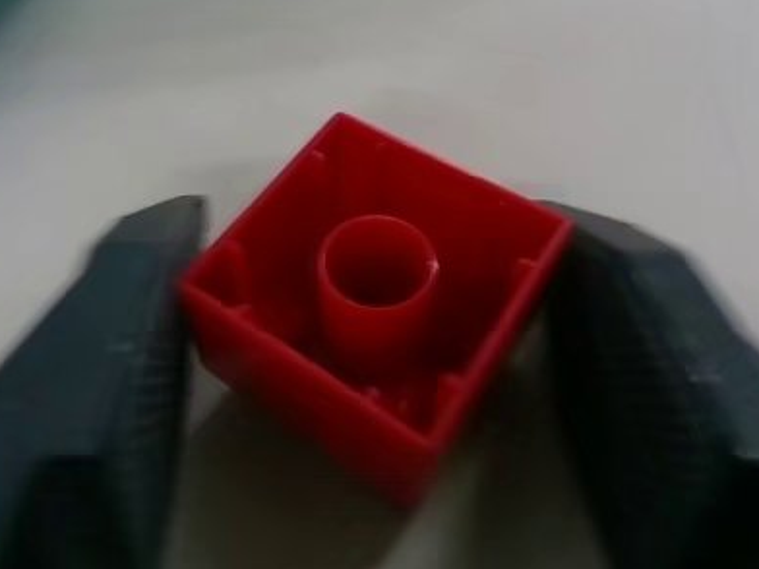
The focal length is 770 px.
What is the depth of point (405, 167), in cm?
9.3
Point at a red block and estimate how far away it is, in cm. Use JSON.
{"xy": [372, 351], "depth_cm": 9.1}
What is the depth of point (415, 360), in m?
0.095
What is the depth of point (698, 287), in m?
0.074
